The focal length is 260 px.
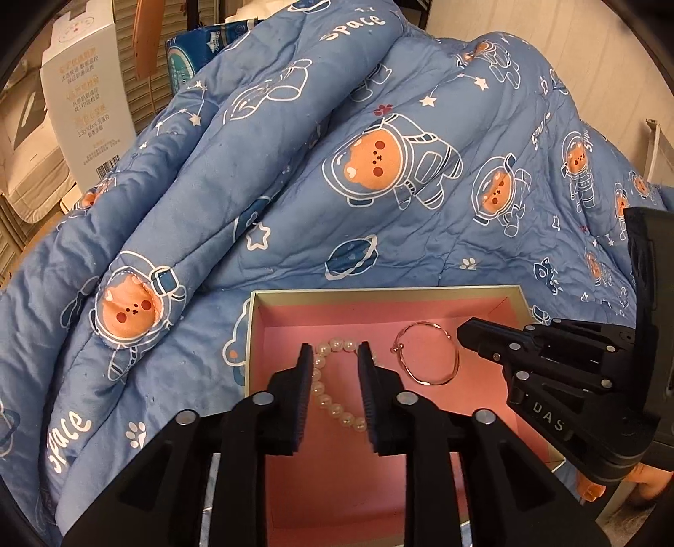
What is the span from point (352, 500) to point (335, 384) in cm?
8.3

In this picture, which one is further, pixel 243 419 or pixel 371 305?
pixel 371 305

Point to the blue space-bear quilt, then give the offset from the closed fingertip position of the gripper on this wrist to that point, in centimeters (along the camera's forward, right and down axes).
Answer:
(337, 188), offset (4.4, 0.1, -10.2)

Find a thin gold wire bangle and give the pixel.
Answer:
(452, 336)

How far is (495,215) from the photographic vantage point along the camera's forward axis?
22.9 centimetres

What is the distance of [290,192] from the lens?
0.604 ft

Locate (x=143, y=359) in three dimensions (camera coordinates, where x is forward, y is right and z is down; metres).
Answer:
(0.141, -0.138, 0.055)

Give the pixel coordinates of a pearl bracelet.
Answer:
(324,398)

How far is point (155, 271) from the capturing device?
0.432 feet

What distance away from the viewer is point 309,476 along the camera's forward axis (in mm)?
128

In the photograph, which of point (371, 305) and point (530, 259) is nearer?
point (371, 305)

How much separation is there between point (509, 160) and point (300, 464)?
31.3 cm

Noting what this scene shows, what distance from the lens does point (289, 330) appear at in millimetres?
179

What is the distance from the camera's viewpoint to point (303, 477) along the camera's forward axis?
0.415ft

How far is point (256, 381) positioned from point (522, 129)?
321mm

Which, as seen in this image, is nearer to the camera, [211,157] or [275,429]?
[275,429]

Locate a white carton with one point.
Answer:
(84, 105)

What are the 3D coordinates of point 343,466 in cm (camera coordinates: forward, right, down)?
(13.4, 0.4, 11.5)

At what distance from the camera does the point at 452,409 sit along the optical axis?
160mm

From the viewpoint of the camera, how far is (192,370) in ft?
0.484

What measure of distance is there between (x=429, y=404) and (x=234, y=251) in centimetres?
16.7
